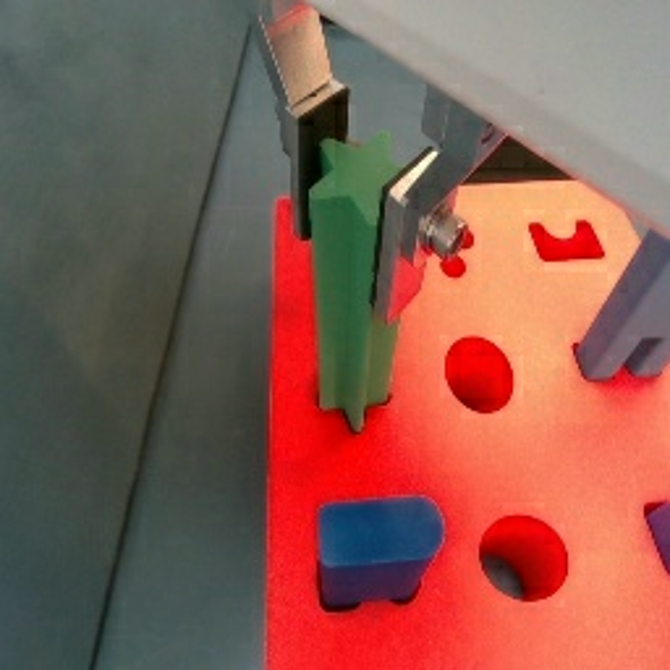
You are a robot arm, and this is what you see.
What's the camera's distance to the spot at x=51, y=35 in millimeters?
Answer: The depth is 267 mm.
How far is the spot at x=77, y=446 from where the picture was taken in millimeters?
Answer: Maybe 212 mm.
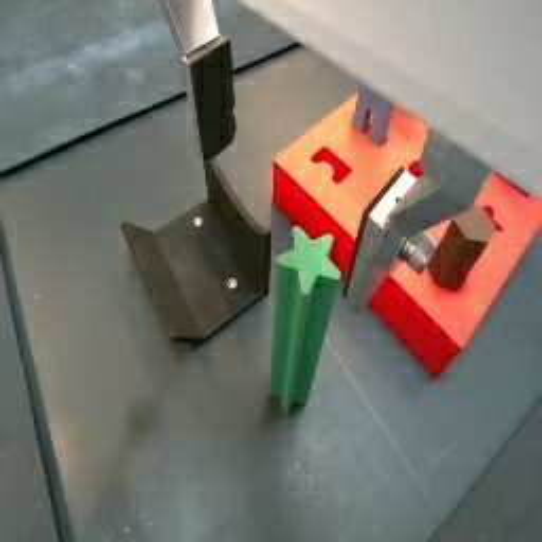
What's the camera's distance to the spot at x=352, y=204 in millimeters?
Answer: The depth is 335 mm.
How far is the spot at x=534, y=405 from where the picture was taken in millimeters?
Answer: Maybe 298 mm.
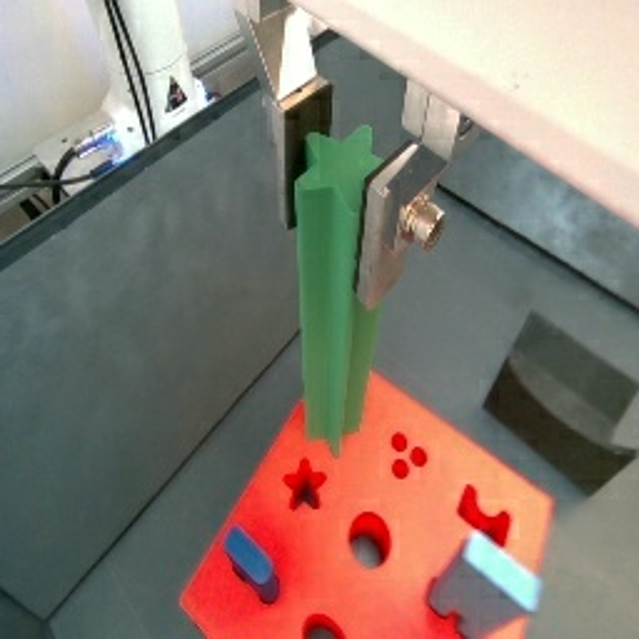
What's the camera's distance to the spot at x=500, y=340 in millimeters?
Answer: The depth is 484 mm.
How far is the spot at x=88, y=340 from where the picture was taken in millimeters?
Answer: Maybe 362 mm.
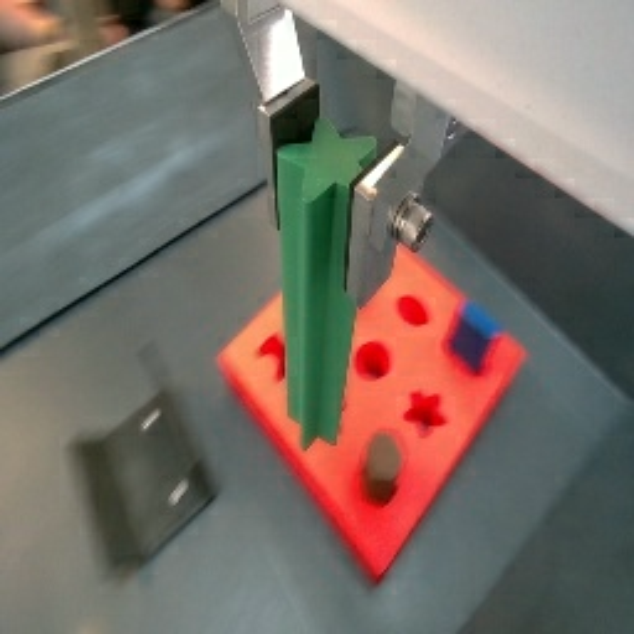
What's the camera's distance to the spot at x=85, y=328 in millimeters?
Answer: The depth is 506 mm.
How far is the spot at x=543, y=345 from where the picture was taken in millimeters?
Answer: Maybe 461 mm.
